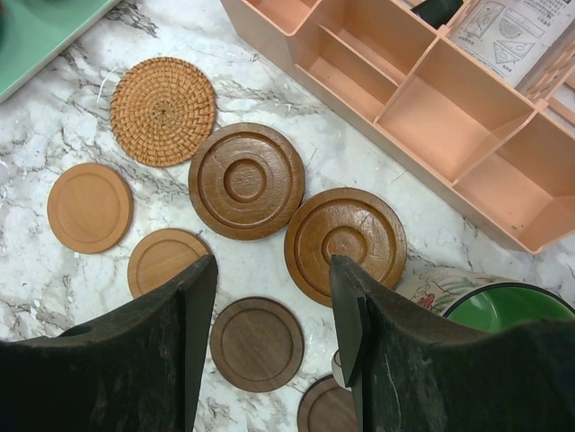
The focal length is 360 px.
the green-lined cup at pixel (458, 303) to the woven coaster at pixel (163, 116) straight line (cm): 29.9
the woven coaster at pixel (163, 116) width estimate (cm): 10.6
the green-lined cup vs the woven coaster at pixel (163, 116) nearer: green-lined cup
